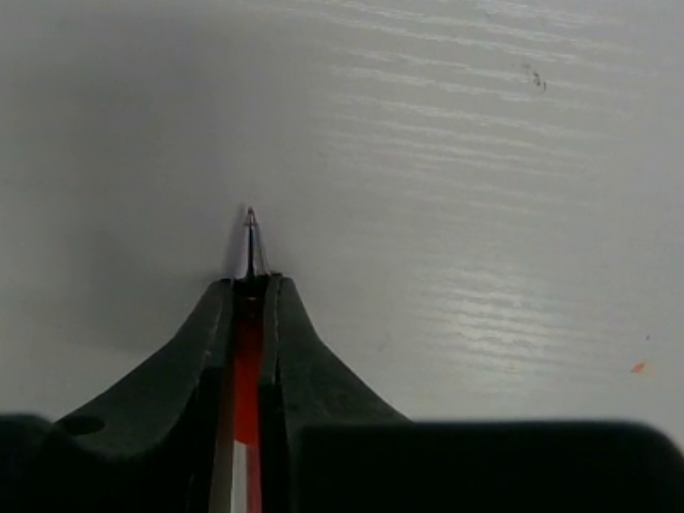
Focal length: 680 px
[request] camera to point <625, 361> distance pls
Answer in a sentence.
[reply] From where the picture was taken, point <625, 361> is about 6.7 in away.
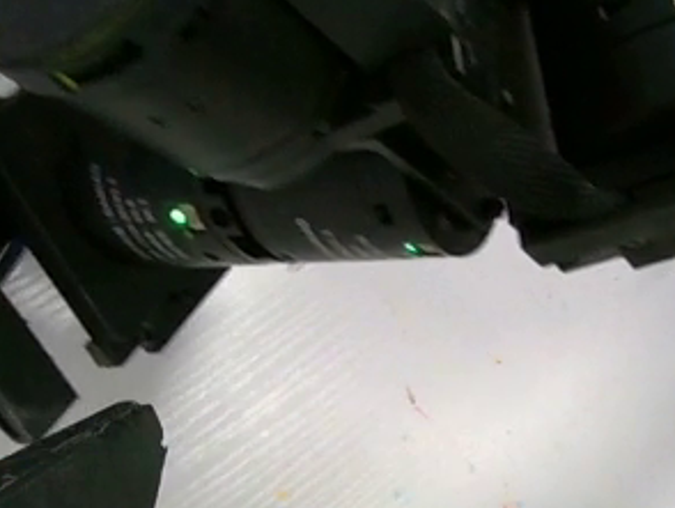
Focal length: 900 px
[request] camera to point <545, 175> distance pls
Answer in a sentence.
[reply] From where the picture was taken, point <545, 175> is about 6.4 in away.
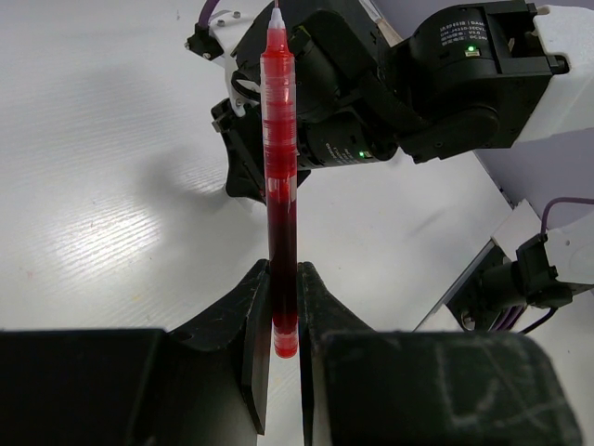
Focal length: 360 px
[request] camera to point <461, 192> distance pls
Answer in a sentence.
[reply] From where the picture was taken, point <461, 192> is about 25.4 in away.
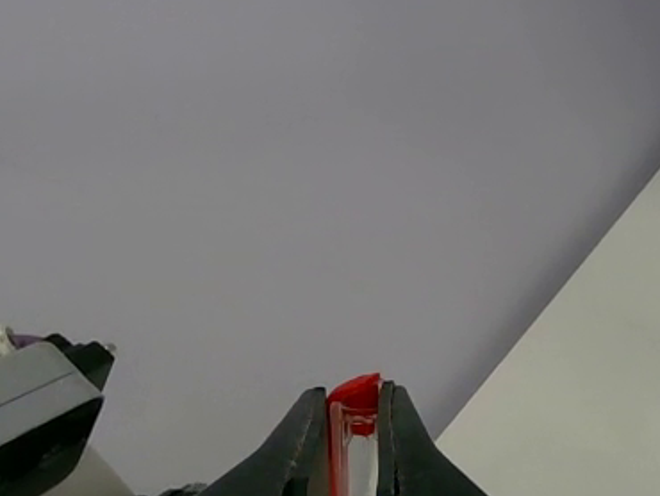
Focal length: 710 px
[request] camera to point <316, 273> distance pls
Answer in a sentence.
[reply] From where the picture was taken, point <316, 273> is about 24.0 in away.
